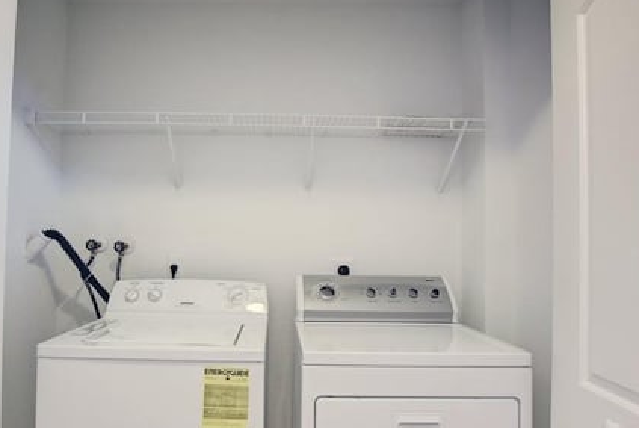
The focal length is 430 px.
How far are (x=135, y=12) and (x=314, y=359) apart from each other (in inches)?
78.4

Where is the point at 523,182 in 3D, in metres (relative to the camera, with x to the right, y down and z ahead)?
(0.87, -0.13, 2.02)

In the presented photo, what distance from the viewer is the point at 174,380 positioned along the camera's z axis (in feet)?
4.46

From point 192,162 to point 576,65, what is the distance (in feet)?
5.35

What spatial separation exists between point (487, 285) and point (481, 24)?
1193mm

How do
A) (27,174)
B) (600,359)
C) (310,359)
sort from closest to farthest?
1. (600,359)
2. (310,359)
3. (27,174)

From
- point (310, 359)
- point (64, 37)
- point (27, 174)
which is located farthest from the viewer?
point (64, 37)

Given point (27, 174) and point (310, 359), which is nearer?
point (310, 359)

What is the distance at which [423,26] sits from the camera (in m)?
2.38

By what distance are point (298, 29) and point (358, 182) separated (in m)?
0.86

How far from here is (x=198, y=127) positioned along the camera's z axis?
7.08ft

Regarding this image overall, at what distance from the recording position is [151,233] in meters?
2.15

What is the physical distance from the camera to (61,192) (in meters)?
2.09

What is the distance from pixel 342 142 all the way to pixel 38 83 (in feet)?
4.87

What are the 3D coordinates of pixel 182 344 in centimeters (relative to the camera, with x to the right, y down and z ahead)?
(-48, 45, 143)

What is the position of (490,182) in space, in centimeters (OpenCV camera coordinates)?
(76, -14, 209)

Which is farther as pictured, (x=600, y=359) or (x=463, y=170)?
(x=463, y=170)

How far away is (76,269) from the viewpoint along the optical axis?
2085 millimetres

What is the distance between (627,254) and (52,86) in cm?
234

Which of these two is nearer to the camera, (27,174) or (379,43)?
(27,174)

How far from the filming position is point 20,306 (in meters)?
1.70

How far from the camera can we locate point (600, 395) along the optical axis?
1158mm

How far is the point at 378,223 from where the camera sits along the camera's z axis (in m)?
2.29
